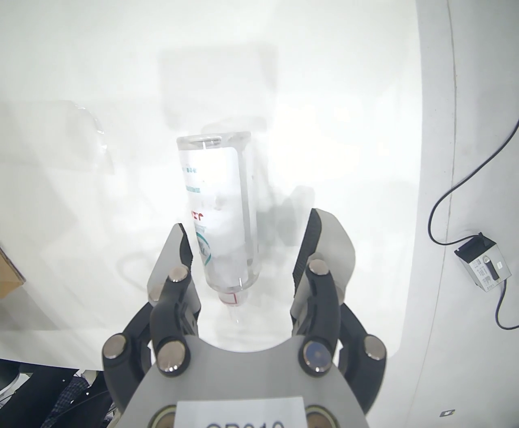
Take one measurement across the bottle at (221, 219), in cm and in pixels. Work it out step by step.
True size ≈ 3.4 cm
Opposite edges: (194, 223), (256, 215)
Size in the image = √((256 − 194)² + (223 − 215)²) = 63 px
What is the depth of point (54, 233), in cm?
17.3
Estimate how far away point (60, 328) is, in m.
0.244
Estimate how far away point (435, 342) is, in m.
1.019
